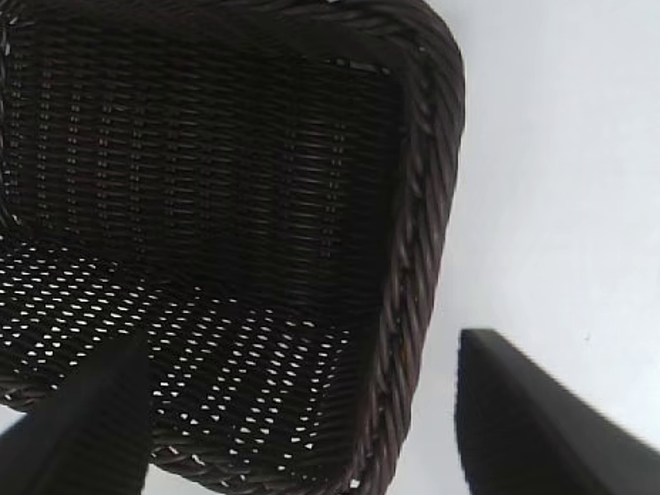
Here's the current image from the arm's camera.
**Question:** What is the distance between the camera and pixel (246, 138)?
**Answer:** Approx. 33.3 cm.

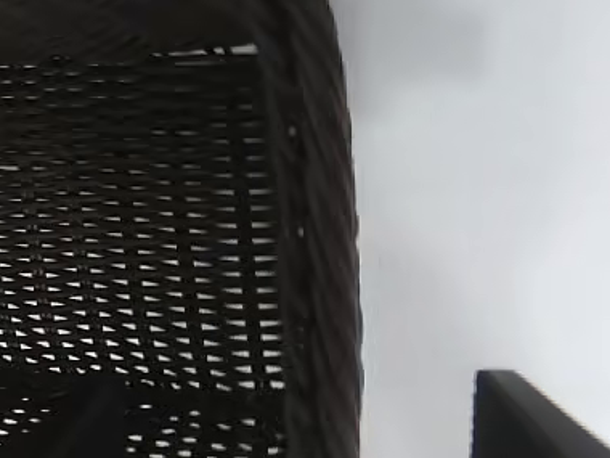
**Question:** What is the distance between the camera and pixel (195, 277)?
**Answer:** Approx. 31.7 cm.

